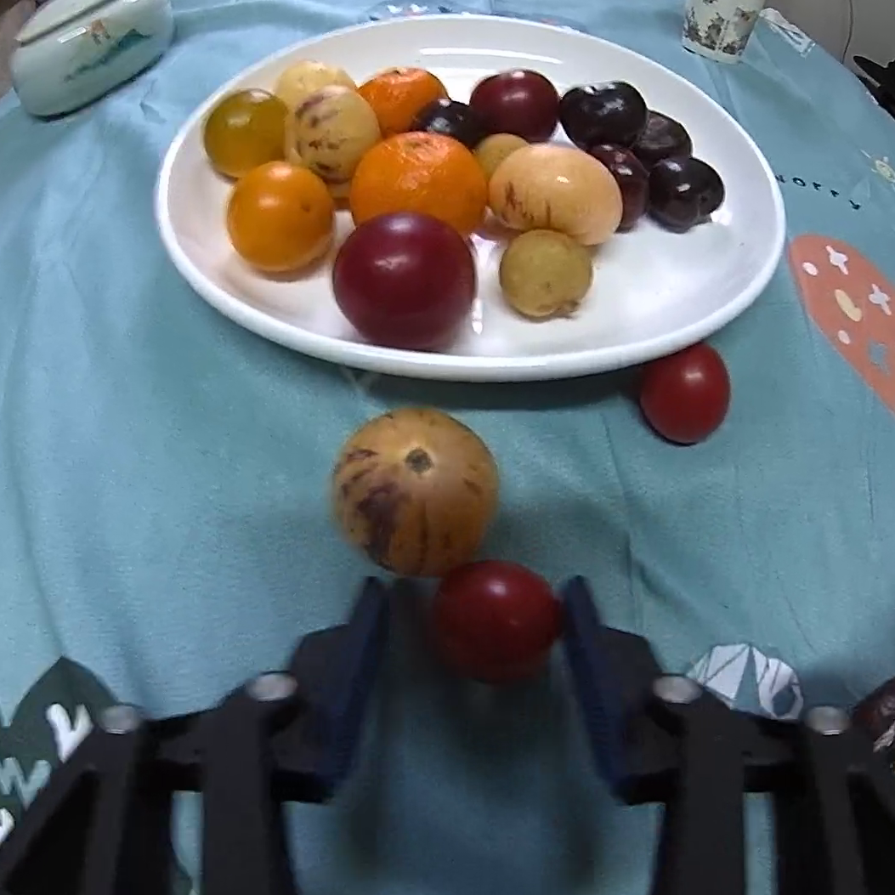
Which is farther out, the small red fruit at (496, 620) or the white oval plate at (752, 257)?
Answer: The white oval plate.
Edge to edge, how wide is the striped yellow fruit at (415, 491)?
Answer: About 3.9 cm.
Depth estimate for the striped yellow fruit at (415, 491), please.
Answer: About 11.4 cm.
